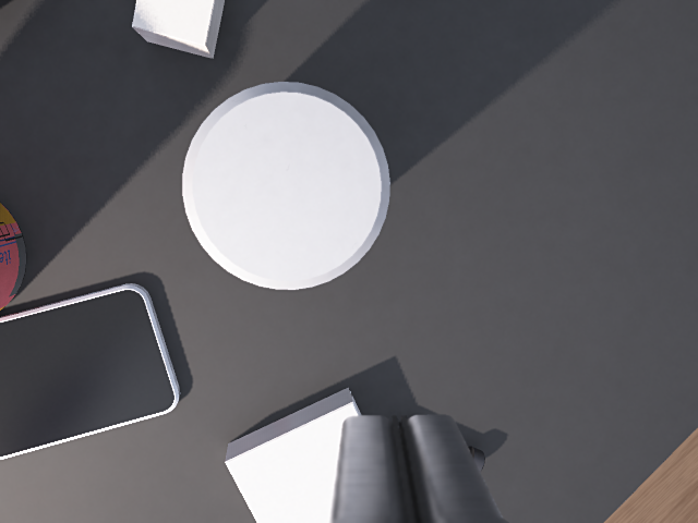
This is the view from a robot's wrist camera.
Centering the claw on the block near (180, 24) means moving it 8 cm to the left and 11 cm up.
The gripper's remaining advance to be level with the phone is 19 cm.
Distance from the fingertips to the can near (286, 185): 12 cm.
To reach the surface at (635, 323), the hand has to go right.
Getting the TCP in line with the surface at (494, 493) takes 8 cm to the right and 16 cm down.
